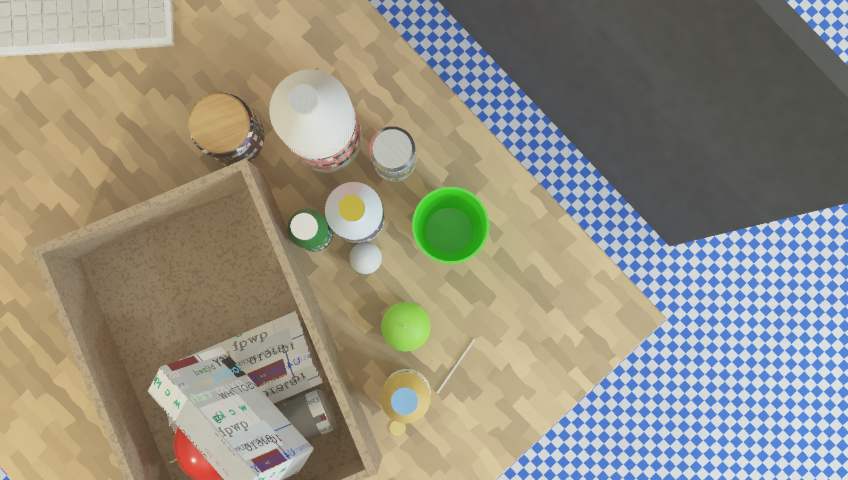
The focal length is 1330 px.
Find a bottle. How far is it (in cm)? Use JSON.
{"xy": [405, 395], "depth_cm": 147.0}
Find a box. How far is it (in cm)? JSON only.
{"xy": [229, 418], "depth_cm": 146.3}
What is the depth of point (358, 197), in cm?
150.9
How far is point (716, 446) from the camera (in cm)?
242.2
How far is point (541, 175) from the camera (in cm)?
244.8
